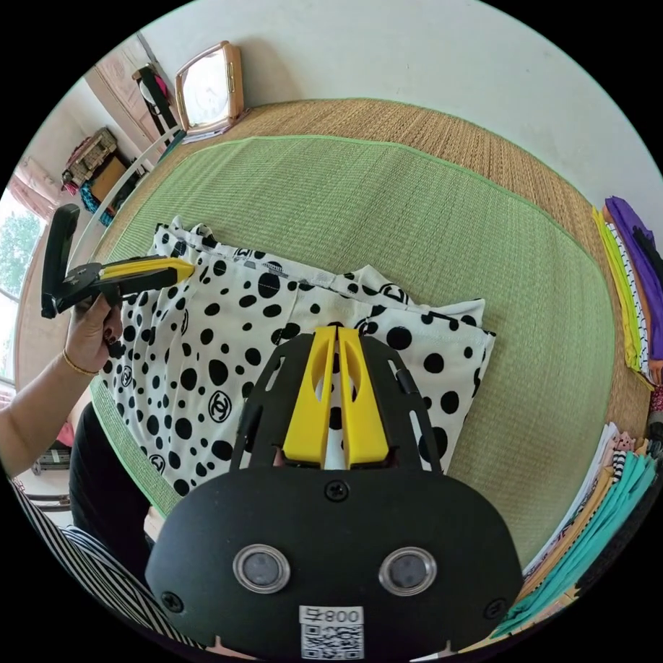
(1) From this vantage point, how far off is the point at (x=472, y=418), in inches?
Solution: 6.5 in.
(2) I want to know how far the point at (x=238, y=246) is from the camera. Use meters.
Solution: Depth: 0.260 m.
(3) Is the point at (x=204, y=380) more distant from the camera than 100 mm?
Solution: yes
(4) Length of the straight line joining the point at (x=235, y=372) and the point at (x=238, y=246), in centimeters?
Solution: Straight line: 17.7 cm.
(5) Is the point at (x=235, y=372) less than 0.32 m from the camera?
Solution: yes
